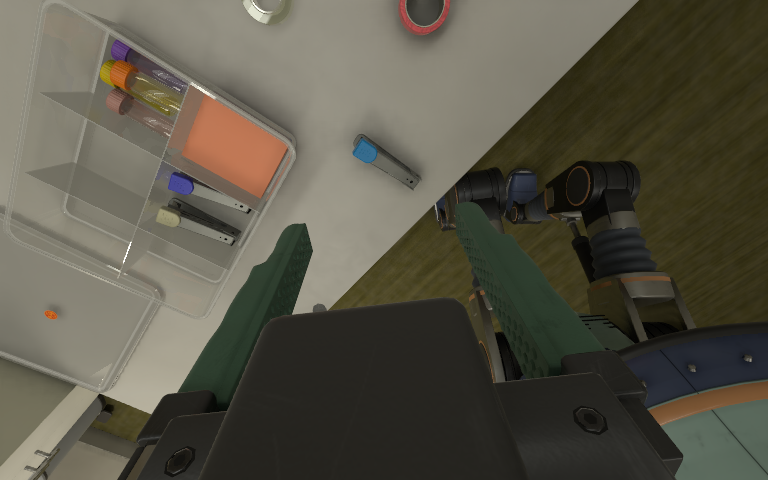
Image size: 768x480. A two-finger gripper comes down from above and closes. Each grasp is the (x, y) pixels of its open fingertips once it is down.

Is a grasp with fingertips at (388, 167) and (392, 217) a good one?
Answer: No

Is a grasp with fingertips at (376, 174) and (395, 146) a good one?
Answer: Yes

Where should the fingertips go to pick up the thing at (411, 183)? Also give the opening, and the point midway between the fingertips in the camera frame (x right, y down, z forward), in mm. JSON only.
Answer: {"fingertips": [[376, 174], [396, 147]], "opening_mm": 37, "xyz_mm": [3, -86, 361]}

